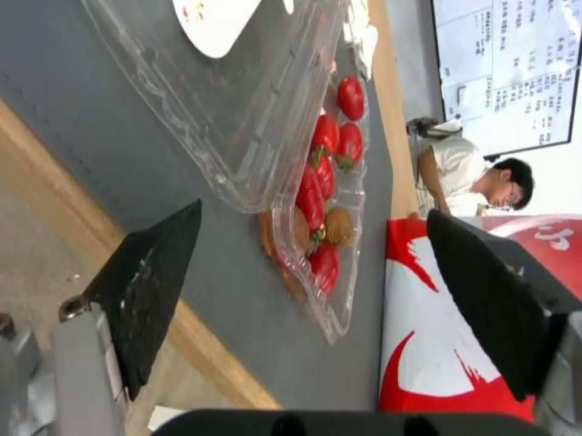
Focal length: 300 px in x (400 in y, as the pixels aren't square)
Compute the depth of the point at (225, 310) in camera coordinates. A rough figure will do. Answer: About 14 centimeters
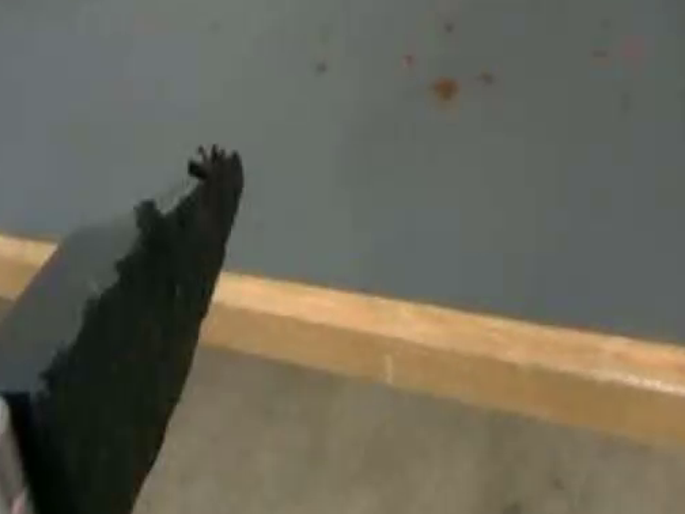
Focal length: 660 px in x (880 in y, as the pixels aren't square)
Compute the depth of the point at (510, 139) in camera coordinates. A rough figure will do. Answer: About 25 centimeters
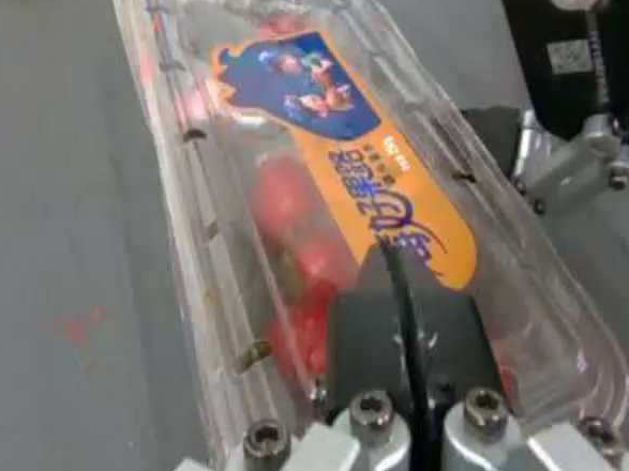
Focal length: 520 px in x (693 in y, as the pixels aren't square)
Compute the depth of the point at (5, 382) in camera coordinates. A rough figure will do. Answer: About 14 centimeters
